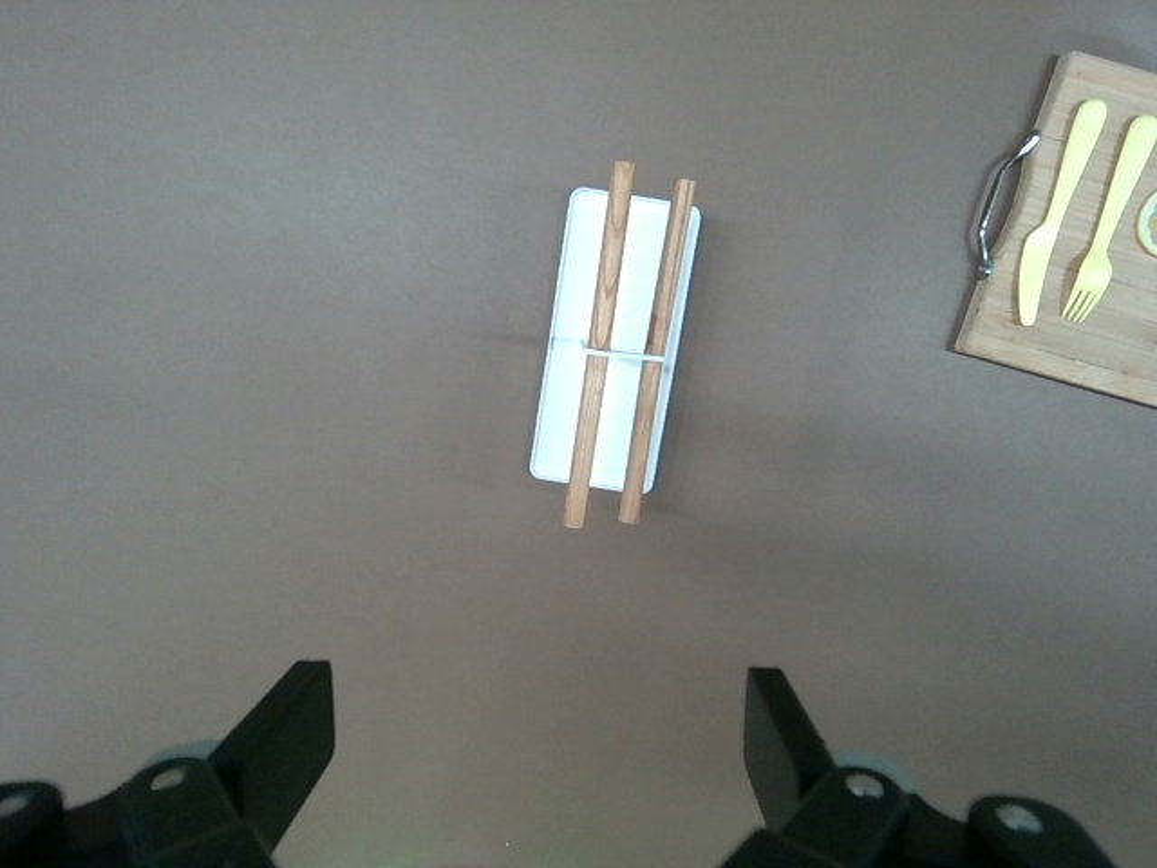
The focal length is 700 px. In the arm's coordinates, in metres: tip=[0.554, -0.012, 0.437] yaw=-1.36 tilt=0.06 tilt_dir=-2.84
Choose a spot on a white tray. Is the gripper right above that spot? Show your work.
White tray: pixel (561, 398)
Where the gripper would land: (567, 463)
Error right in the image ≈ -0.006 m
Error up in the image ≈ 0.036 m
Image right, in the arm's axes = (cos(yaw), sin(yaw)) = (cos(-1.36), sin(-1.36)) = (0.209, -0.978)
Image up, in the arm's axes = (-sin(yaw), cos(yaw)) = (0.978, 0.209)
Move = error right · image right + error up · image up = -0.006 · (0.209, -0.978) + 0.036 · (0.978, 0.209) = (0.034, 0.013) m
New position = tip + move = (0.554, -0.012) + (0.034, 0.013) = (0.588, 0.001) m
Distance to move = √(0.034² + 0.013²) = 0.036 m
Lined up (within 0.02 m)? 0.036 ≥ 0.02, so no
